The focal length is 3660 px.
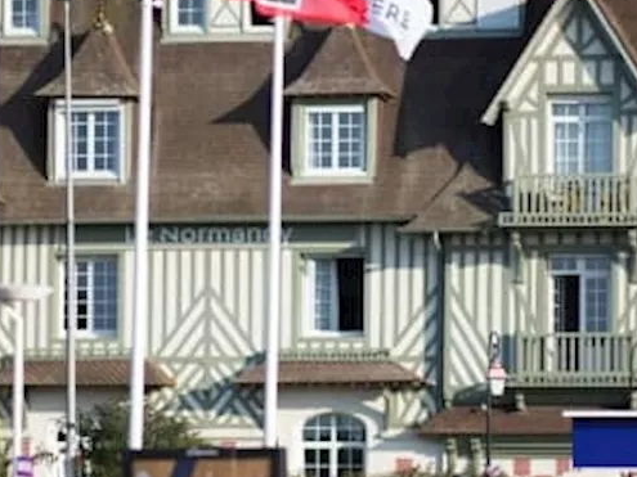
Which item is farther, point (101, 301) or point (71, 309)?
point (101, 301)

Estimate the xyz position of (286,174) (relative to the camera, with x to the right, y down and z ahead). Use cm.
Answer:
(-57, -114, 6470)

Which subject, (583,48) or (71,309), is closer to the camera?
(71,309)

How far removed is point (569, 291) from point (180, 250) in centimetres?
687

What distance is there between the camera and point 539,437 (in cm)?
6198

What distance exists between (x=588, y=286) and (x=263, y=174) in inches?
239

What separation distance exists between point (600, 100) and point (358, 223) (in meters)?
4.81

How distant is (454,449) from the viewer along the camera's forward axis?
62.9m

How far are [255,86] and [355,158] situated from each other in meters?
2.39

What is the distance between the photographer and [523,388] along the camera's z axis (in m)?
62.2

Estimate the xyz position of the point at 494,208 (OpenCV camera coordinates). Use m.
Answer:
(3.04, -0.51, 63.05)

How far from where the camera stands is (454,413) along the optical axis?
207 ft

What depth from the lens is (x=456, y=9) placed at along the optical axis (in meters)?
65.1

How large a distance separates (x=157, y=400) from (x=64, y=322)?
2.23 metres

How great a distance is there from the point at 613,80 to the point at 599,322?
4.20 meters

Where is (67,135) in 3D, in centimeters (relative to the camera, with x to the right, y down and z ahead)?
(-370, -152, 5416)

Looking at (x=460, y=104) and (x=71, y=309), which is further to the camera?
(x=460, y=104)

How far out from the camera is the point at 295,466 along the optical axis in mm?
63685

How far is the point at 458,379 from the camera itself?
6322 centimetres

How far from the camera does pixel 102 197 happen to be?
6470cm

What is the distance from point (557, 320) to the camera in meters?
63.3
